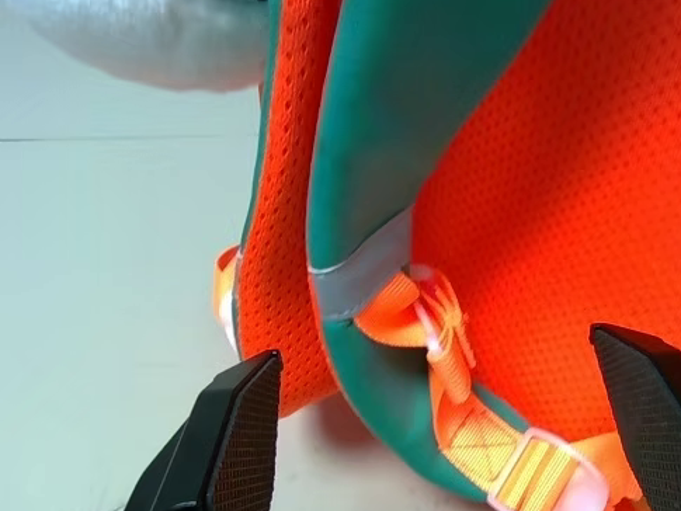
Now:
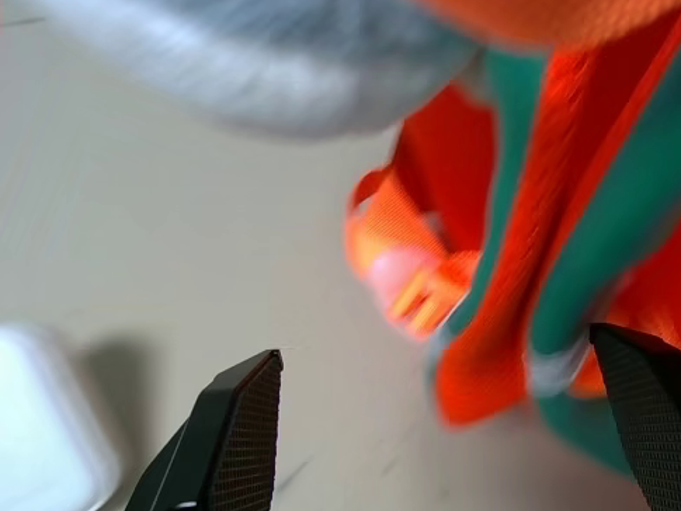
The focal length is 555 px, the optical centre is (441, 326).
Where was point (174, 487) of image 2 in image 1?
on the gripper
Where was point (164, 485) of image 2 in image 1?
on the gripper
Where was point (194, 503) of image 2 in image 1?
on the gripper
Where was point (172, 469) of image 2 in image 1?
on the gripper
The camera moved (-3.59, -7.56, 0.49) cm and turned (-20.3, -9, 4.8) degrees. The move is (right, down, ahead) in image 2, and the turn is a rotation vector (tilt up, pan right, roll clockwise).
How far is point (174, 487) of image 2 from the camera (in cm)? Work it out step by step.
Match in image 1: it moves with the camera, so can't triangulate
Depth ~ 8.2 cm
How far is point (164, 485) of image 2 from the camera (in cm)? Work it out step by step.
Match in image 1: it moves with the camera, so can't triangulate
Depth ~ 8.3 cm
